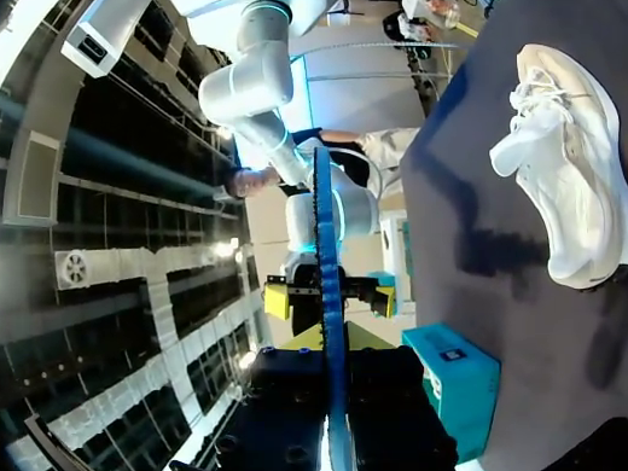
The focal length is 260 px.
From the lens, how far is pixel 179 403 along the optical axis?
3.42 meters

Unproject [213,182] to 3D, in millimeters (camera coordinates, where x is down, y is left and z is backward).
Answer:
(-1120, 2230, -5225)

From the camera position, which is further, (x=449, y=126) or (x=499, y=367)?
(x=449, y=126)

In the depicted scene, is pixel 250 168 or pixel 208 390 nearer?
pixel 250 168

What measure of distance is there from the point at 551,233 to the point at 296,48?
111.33 inches

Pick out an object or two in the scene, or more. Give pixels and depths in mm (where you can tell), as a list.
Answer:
- insole (331, 291): 91 mm
- shoe (575, 163)

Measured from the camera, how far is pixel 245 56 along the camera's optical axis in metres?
0.40

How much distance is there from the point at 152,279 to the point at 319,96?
3611 millimetres

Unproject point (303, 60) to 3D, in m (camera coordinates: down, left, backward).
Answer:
(-1.267, 0.106, -1.554)

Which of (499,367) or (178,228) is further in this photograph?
(178,228)

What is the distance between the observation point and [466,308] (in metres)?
0.54

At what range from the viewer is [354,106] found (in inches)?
86.94

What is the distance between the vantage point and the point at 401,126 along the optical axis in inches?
85.19

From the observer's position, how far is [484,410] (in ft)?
1.18

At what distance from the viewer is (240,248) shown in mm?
6057

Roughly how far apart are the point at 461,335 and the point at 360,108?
2222 mm

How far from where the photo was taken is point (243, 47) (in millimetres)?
415

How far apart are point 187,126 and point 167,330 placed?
3776 mm
